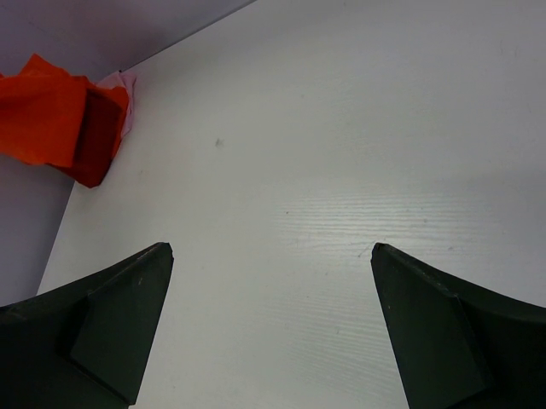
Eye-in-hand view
pixel <536, 83> depth value ... 257 mm.
3D dist pixel <151, 48> to pixel <536, 83> ... 745 mm.
more remote of pixel <383, 32> and pixel <151, 48> ... Pixel <151, 48>.
pixel <383, 32> to pixel <41, 37> dist ... 788 mm.
farther of pixel <455, 336> and pixel <41, 37> ... Pixel <41, 37>.
